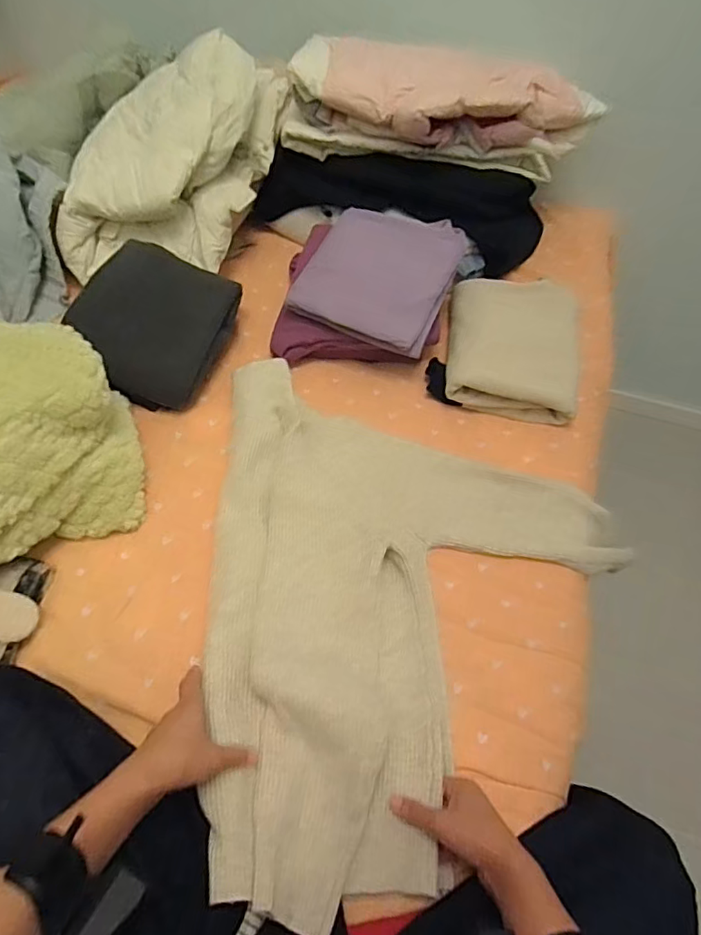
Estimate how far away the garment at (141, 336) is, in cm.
80.5
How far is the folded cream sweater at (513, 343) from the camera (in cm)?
84.5
